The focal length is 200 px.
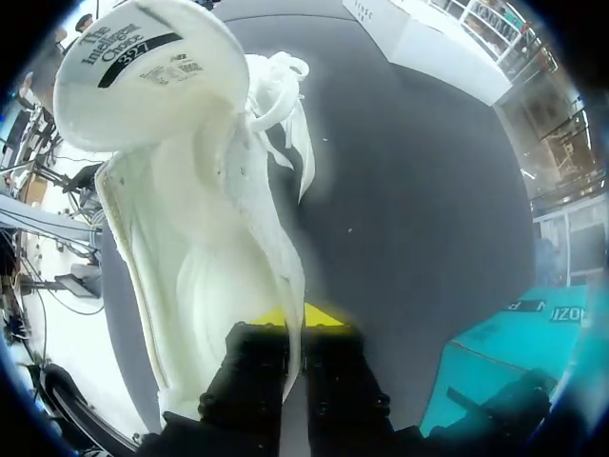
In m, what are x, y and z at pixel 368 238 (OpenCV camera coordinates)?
(0.061, 0.006, 0.165)

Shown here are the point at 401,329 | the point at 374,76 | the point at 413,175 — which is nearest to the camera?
the point at 401,329

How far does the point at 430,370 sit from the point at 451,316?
6.6 centimetres

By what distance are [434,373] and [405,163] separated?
0.24 metres

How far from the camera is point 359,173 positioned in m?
0.17

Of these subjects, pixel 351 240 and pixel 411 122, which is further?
pixel 411 122

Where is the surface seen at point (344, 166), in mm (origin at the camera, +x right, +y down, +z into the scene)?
(43, -59, 174)

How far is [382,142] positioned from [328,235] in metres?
0.11

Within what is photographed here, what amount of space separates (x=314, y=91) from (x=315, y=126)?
0.05 m

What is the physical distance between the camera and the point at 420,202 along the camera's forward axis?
0.17 meters

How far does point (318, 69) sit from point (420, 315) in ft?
1.00

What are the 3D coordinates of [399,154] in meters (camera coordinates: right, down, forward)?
(0.105, -0.079, 0.179)

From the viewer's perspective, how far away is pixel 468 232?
169mm

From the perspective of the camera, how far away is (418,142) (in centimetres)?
18.3

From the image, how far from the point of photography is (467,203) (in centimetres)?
17.5

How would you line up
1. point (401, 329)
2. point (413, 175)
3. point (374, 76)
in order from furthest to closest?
point (374, 76) → point (413, 175) → point (401, 329)

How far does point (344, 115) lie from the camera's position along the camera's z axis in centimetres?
18.4

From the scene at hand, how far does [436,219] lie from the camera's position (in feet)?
0.56

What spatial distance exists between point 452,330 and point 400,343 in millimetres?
74

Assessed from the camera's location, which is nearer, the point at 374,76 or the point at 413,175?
the point at 413,175

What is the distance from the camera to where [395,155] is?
17.9 centimetres

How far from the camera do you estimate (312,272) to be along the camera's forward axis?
0.522ft
